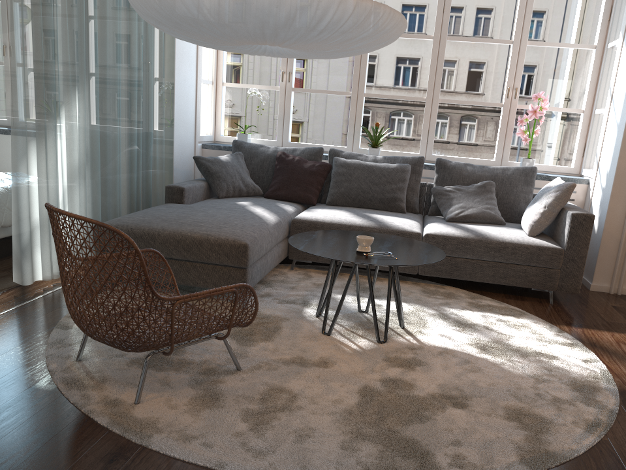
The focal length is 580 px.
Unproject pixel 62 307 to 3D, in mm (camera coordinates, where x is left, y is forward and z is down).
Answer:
(1377, 3171, 399)

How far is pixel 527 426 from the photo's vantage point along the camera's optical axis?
222 centimetres

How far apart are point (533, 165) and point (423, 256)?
2.63m

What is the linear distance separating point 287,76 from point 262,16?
3001 mm

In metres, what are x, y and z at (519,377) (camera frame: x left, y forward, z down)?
(-0.97, 2.67, 0.67)

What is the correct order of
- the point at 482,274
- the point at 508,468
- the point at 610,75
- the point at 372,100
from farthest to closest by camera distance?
the point at 372,100 → the point at 610,75 → the point at 482,274 → the point at 508,468

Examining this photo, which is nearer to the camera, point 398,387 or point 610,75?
point 398,387

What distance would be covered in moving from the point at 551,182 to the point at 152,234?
288 cm

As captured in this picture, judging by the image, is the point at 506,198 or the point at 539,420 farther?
the point at 506,198

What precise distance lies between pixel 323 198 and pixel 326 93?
3.83 feet

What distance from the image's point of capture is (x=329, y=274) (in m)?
3.18

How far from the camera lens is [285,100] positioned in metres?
5.61

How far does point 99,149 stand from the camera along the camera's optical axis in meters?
3.79

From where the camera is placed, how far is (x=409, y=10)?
2276 inches

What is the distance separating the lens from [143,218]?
3.60m

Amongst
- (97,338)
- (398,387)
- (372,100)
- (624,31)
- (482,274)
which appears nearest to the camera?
(97,338)

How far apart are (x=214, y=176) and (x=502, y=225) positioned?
2302 millimetres

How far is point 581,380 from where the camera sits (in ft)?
8.82

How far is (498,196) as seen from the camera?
15.3 feet

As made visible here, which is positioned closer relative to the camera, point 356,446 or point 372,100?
point 356,446

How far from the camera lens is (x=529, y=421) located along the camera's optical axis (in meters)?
2.26

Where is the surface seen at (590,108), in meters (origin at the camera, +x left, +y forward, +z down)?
(-2.43, 5.11, -1.10)

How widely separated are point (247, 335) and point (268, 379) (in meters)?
0.52
